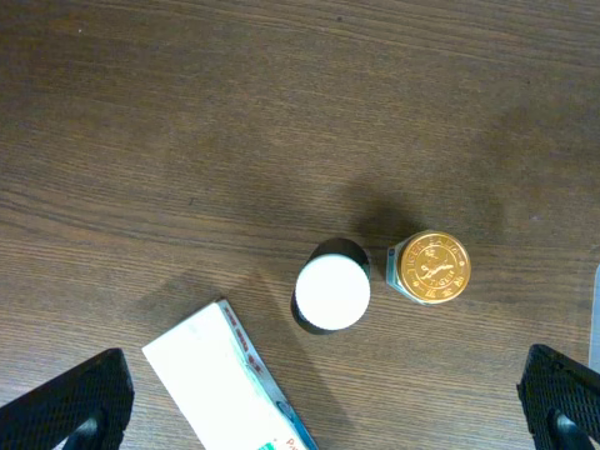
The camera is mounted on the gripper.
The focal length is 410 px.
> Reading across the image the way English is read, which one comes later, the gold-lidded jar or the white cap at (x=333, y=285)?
the gold-lidded jar
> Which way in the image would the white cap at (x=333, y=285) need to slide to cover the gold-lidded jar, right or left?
right
